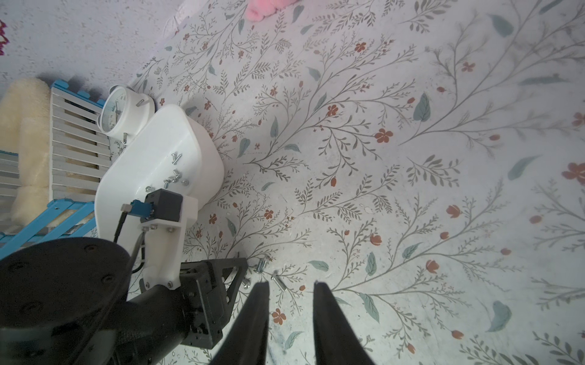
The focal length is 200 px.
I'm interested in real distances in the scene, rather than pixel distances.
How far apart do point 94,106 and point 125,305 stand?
0.596 m

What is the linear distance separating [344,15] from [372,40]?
6.4cm

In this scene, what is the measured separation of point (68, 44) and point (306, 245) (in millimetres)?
652

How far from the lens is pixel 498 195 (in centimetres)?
19.8

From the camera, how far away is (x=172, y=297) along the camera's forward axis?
0.194m

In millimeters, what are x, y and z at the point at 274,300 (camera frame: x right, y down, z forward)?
(-21, 151, 270)

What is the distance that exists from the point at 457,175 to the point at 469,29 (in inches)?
6.28

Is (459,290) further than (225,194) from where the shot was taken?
No

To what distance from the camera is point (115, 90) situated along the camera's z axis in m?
0.439

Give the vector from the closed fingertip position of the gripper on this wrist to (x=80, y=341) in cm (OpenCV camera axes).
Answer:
(-11.3, 3.1, 1.4)

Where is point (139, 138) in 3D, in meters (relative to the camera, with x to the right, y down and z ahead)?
(-0.261, -0.065, 0.354)

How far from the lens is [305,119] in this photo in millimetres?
298

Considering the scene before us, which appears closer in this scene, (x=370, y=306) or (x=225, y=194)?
(x=370, y=306)

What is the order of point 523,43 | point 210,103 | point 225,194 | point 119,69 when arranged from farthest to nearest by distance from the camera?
point 119,69 → point 210,103 → point 225,194 → point 523,43

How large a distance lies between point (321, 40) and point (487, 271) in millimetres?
332

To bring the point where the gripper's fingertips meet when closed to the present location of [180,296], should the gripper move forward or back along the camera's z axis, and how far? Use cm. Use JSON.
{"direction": "forward", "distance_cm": 10.5}

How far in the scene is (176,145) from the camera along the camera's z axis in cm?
39.3

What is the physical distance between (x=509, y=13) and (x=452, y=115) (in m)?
0.116

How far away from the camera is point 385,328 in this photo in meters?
0.216

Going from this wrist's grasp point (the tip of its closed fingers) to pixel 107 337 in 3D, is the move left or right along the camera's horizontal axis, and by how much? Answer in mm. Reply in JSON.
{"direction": "left", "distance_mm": 109}

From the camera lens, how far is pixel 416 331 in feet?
0.672

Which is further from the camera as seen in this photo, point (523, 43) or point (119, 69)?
point (119, 69)

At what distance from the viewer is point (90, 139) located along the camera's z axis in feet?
1.575

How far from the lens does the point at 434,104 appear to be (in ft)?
0.768

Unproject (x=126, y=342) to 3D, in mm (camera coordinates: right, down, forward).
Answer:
(-114, 107, 143)

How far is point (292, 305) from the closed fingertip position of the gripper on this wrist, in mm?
192

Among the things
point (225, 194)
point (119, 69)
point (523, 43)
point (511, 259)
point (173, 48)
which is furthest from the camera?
point (119, 69)
